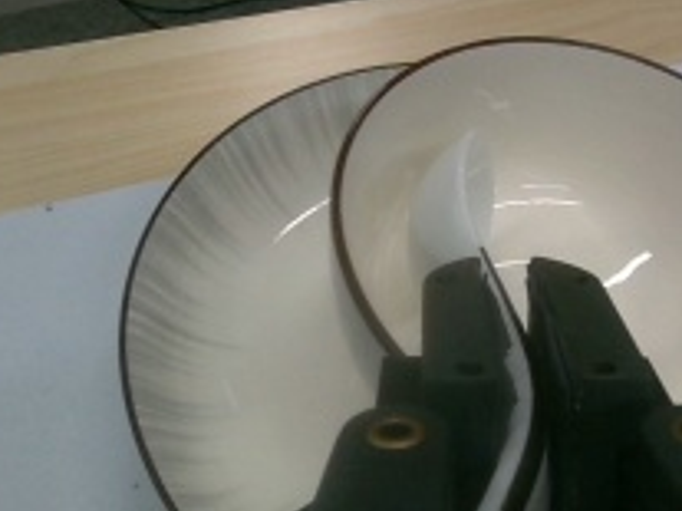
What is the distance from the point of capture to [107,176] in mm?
268

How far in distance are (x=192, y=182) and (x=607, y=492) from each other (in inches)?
5.84

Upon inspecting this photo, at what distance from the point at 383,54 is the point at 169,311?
0.583 ft

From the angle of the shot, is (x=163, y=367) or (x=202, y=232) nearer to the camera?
(x=163, y=367)

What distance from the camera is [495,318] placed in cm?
9.1

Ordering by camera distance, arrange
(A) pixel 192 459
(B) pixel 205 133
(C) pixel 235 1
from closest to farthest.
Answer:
(A) pixel 192 459
(B) pixel 205 133
(C) pixel 235 1

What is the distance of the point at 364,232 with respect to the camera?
0.148m

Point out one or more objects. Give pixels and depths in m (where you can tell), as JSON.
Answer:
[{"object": "bowl", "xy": [660, 209], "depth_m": 0.178}, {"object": "white spoon", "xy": [459, 202]}]

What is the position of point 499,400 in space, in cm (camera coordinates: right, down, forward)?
(1.8, 1.6, 7.8)

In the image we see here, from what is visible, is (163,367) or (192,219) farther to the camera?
(192,219)

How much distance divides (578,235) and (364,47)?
165mm

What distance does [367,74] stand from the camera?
0.743 ft

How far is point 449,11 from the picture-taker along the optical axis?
33.5 cm

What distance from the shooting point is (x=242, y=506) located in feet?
0.547

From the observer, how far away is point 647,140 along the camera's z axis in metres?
0.175

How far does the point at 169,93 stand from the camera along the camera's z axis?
11.56 inches

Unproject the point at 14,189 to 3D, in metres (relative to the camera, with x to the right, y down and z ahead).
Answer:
(-0.111, -0.022, 0.262)

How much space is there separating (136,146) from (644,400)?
0.777ft
